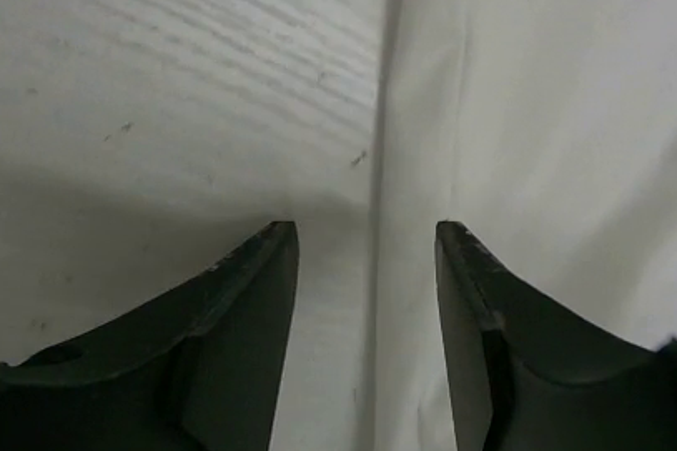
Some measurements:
Would you say the white fabric at x=657, y=70 is less than 0.08 m from the gripper's fingertips?
No.

